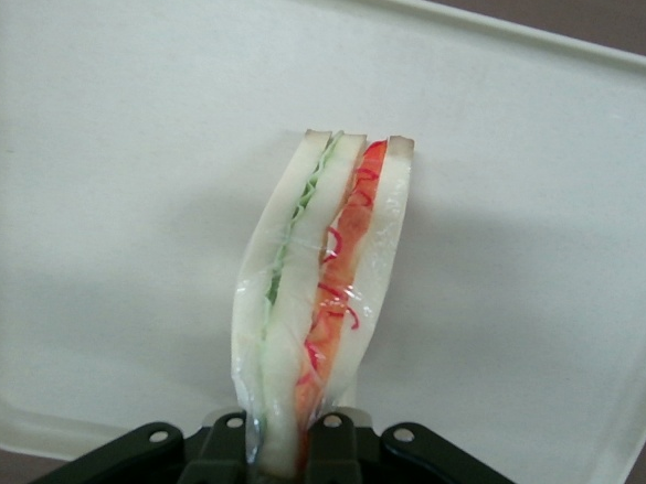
Quick one: depth of the tray @ (105, 202)? Measure in cm. -> The distance from the camera to the tray @ (105, 202) is 21.3 cm.
Quick one: depth of the sandwich @ (320, 301)? Measure in cm. -> The distance from the camera to the sandwich @ (320, 301) is 12.9 cm.
Quick one: depth of the surface at (525, 153)? Measure in cm. -> The distance from the camera to the surface at (525, 153) is 20.6 cm.
Quick one: depth of the surface at (318, 120)? Measure in cm. -> The distance from the camera to the surface at (318, 120) is 20.3 cm.
